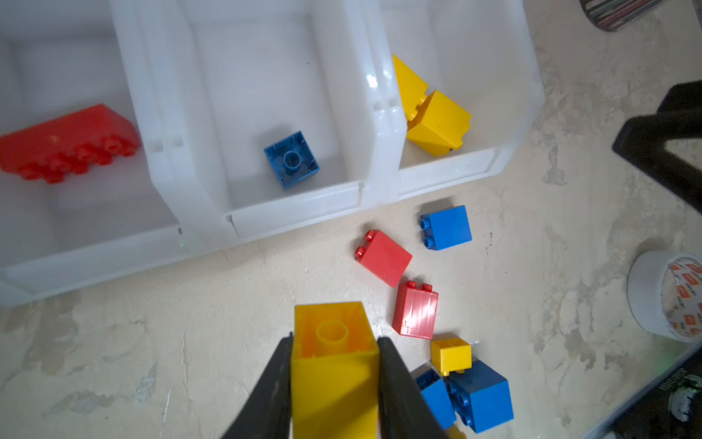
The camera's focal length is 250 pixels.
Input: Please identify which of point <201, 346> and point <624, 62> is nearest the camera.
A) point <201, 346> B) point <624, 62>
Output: A
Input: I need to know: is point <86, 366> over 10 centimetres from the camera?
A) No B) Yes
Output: B
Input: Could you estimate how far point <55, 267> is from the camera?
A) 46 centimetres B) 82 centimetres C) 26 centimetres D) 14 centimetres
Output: D
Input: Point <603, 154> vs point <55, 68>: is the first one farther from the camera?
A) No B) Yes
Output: B
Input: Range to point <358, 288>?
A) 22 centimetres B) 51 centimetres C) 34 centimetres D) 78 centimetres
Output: A
